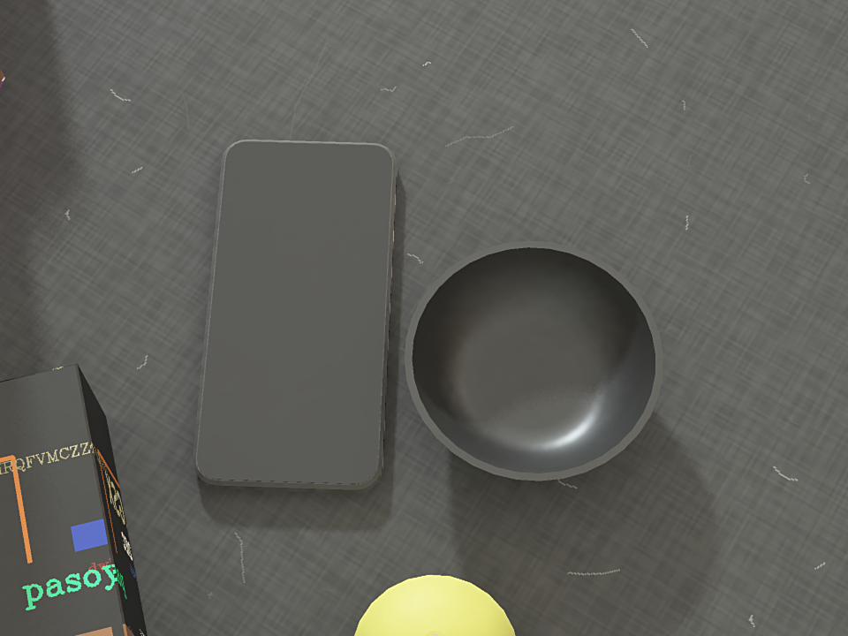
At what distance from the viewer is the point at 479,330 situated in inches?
26.42

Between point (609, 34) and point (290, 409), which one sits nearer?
point (290, 409)

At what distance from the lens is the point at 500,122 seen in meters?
0.717

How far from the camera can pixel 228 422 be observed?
0.653 metres

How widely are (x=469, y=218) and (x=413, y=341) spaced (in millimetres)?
79

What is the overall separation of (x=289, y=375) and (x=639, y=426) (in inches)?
5.61

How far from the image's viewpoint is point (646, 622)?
62.9 centimetres

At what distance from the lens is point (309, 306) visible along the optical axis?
2.209 feet

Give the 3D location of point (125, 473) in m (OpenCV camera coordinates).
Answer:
(-0.120, 0.063, 0.654)

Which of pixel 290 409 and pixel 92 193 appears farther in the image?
pixel 92 193

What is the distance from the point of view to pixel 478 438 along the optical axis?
0.649 metres

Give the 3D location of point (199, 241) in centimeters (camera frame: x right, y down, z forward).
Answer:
(-9.6, -3.3, 69.5)

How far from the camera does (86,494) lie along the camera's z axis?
58.8 cm

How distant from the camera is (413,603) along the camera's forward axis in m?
0.579

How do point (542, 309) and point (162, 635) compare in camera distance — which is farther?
point (542, 309)

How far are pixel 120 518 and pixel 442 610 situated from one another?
138mm

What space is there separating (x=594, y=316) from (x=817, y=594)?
0.461 ft

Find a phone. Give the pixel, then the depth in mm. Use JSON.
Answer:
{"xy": [298, 318], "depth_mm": 671}
